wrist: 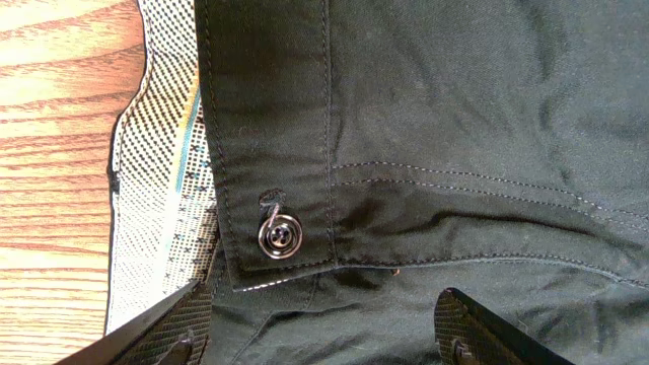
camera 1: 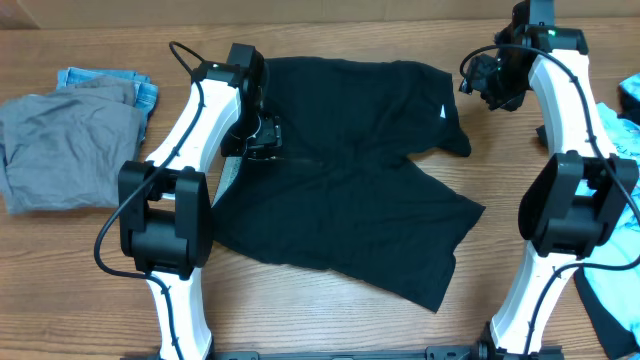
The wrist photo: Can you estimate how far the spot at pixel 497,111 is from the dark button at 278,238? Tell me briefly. About 0.102m apart.
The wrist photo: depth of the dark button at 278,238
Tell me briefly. It's 0.137m away.
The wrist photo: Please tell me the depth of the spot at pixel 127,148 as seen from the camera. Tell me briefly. 0.123m or so.
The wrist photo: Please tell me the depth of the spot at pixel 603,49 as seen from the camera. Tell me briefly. The depth is 0.120m.
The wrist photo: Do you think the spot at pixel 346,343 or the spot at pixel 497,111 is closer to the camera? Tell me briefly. The nearer one is the spot at pixel 497,111.
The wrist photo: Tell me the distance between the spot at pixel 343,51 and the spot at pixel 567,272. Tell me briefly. They're about 0.151m apart.
